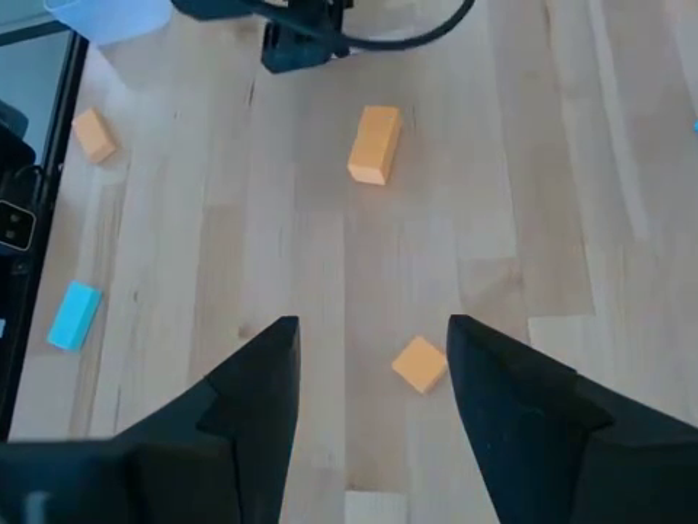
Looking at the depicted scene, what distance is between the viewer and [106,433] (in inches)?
16.15

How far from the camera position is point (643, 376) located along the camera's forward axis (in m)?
0.33

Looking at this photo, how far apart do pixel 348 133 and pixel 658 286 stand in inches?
11.06

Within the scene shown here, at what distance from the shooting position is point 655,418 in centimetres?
6.3

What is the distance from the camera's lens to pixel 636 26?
40.9cm

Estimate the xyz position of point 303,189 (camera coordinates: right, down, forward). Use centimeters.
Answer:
(-4.3, -6.7, 43.6)

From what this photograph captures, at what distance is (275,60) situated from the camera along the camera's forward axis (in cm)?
35.9

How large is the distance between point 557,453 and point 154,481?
54 mm

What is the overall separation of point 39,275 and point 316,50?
0.37 metres

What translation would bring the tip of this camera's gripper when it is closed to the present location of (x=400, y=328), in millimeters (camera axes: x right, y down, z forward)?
(35, 35, 269)

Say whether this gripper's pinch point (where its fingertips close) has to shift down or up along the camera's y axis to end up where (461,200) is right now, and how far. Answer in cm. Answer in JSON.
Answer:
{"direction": "up", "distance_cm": 7.0}

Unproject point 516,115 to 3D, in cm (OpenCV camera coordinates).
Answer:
(14.5, -12.6, 41.0)

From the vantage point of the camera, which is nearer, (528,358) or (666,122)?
(528,358)

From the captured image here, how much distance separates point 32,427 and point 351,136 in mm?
407

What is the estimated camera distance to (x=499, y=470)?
83 mm

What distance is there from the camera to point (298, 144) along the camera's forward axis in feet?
1.49

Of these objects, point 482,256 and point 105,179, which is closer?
point 482,256

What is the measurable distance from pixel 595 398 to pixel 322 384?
0.33 m

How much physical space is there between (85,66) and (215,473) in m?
0.65

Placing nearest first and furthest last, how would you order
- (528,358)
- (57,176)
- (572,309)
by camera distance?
1. (528,358)
2. (572,309)
3. (57,176)

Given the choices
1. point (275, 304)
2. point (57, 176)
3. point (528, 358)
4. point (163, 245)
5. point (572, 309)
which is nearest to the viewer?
point (528, 358)

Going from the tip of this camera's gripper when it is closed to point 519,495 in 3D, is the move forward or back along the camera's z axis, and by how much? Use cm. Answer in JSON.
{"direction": "back", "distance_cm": 3.3}

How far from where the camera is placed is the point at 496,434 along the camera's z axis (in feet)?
0.27

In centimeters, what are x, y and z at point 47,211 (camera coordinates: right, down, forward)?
(-33.0, -5.5, 49.8)

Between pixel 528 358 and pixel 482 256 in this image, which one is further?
pixel 482 256

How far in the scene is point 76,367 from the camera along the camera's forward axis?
1.434 feet

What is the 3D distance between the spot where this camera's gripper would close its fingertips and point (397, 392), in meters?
0.27
